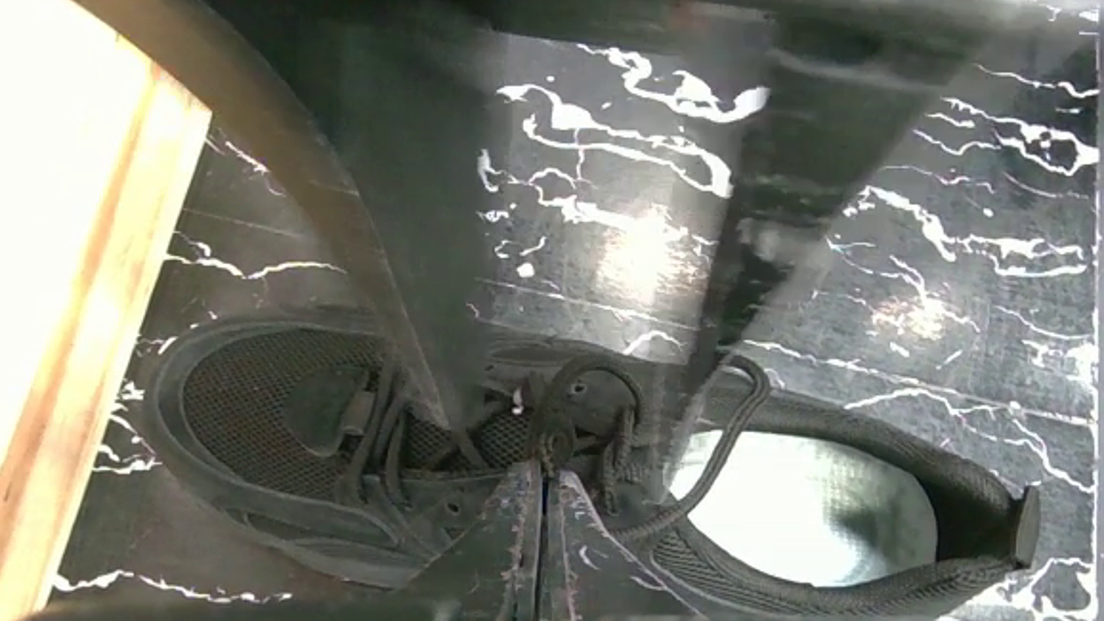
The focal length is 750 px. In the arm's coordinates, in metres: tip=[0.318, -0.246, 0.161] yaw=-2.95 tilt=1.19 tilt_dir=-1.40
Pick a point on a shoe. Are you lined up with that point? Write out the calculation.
Shoe: pixel (283, 419)
Spot straight below the gripper: (535, 563)
Gap right in the image ≈ -0.078 m
Gap up in the image ≈ 0.033 m
Image right, in the arm's axes = (cos(yaw), sin(yaw)) = (cos(-2.95), sin(-2.95)) = (-0.982, -0.190)
Image up, in the arm's axes = (-sin(yaw), cos(yaw)) = (0.190, -0.982)
Move = gap right × image right + gap up × image up = -0.078 × (-0.982, -0.190) + 0.033 × (0.190, -0.982) = (0.083, -0.018) m
Goal = tip + move = (0.318, -0.246) + (0.083, -0.018) = (0.401, -0.264) m
Length of the move = √(0.083² + (-0.018)²) = 0.085 m
Lined up (within 0.02 m)? 0.085 ≥ 0.02, so no
